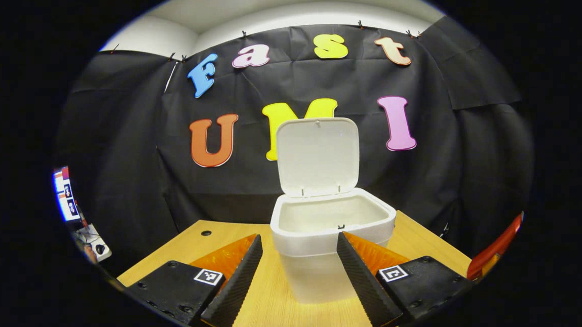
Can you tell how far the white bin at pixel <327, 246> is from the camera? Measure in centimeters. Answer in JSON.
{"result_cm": 17.5}

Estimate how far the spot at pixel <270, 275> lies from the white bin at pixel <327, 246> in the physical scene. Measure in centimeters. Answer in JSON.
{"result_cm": 31.5}

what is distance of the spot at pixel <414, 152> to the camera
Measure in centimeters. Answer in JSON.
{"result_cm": 60.2}

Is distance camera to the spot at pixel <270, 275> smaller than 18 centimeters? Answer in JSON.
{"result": false}

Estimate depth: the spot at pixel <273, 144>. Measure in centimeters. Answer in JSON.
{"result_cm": 69.8}

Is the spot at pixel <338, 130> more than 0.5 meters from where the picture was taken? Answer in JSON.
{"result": false}

